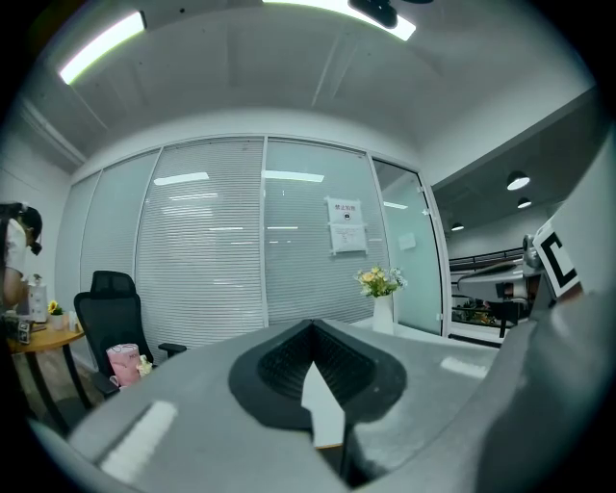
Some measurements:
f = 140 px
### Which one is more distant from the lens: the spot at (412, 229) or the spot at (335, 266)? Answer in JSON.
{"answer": "spot at (412, 229)"}

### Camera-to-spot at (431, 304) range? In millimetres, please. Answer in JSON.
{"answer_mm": 1460}

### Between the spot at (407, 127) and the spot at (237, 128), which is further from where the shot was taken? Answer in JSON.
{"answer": "spot at (407, 127)"}

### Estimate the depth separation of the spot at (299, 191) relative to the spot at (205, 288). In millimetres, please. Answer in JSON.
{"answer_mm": 294}

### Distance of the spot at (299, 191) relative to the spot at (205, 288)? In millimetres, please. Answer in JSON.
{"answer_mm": 1001}

